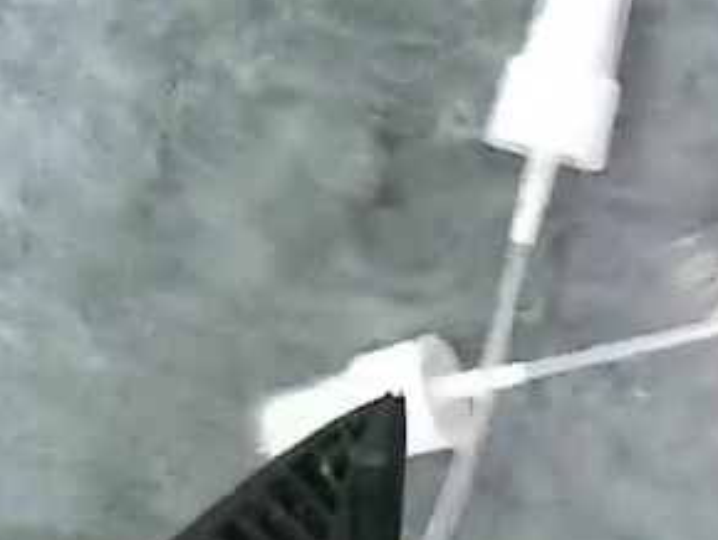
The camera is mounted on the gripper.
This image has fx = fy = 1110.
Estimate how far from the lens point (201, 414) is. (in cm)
It's about 24.7 centimeters away.

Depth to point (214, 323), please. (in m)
Approximately 0.243 meters.

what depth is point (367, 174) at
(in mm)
Looks like 230 millimeters.

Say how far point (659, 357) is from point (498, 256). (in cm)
Somewhere around 4.0 centimeters.

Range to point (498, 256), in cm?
I'd estimate 22.7 centimeters.

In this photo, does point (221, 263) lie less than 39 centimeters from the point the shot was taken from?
Yep.

